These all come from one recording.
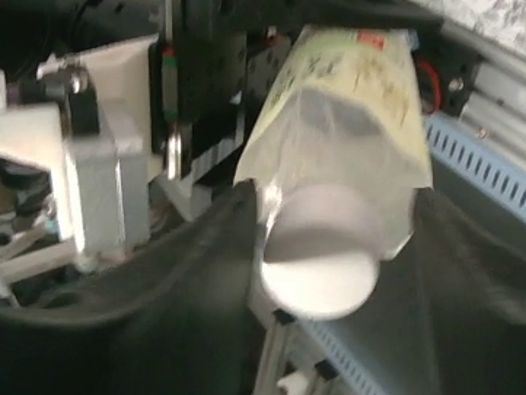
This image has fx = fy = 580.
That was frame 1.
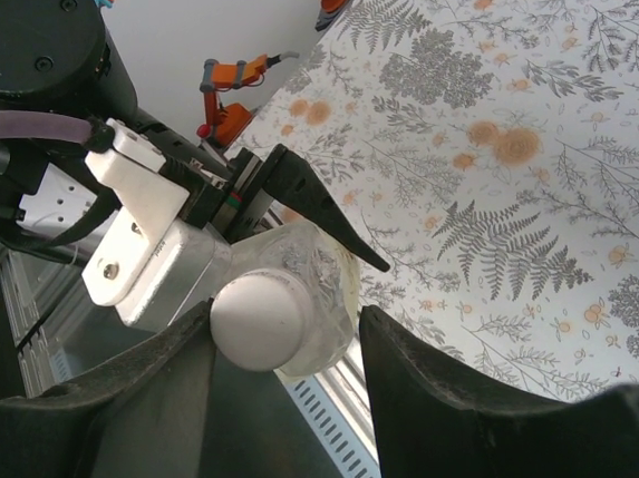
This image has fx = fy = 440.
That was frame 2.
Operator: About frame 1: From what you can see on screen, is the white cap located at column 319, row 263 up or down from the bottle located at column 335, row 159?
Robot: down
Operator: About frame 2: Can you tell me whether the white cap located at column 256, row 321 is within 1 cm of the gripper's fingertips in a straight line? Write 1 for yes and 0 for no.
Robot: 0
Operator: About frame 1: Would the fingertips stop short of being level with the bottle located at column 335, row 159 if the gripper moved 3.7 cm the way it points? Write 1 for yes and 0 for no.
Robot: 0
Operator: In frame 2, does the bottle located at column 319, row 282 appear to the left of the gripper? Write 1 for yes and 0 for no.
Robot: 0
